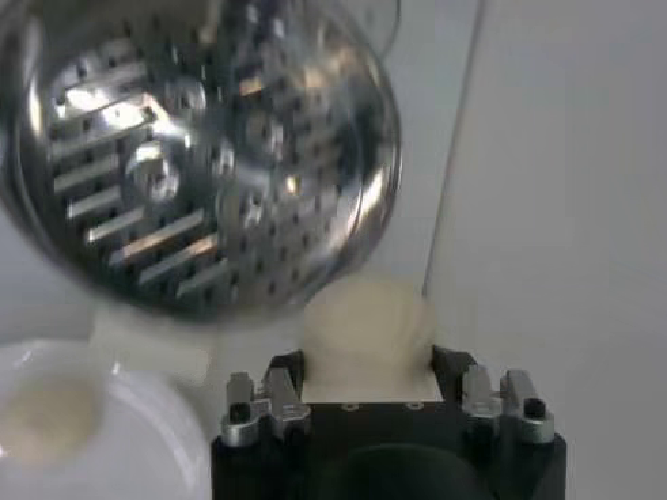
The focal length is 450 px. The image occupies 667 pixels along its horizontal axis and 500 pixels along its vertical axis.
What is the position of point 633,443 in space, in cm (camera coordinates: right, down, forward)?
(35.1, 22.6, 50.0)

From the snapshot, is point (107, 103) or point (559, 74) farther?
point (559, 74)

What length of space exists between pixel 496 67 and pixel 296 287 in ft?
1.589

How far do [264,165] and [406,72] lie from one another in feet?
1.152

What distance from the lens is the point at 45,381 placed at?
1.425ft

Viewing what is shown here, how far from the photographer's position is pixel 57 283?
1.496 feet

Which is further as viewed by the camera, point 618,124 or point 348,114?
point 618,124

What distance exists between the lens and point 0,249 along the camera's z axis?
44.4 cm

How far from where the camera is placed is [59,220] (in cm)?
33.2

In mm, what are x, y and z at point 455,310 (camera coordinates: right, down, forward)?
(159, 79, 575)

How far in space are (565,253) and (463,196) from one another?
0.164 m

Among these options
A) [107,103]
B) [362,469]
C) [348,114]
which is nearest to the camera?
[362,469]

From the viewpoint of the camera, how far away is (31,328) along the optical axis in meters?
0.442

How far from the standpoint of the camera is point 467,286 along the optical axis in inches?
23.44

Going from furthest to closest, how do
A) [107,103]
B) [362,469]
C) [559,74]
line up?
[559,74] > [107,103] > [362,469]

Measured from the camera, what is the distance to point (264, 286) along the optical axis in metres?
0.375

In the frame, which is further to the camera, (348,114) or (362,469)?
(348,114)

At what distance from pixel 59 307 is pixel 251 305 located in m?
0.225

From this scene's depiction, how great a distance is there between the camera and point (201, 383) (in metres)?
0.471

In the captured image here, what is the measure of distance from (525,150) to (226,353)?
0.502 m

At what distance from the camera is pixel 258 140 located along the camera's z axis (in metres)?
0.392

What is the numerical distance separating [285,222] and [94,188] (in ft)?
0.490

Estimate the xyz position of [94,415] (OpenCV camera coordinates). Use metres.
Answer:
(-0.236, 0.163, 0.446)
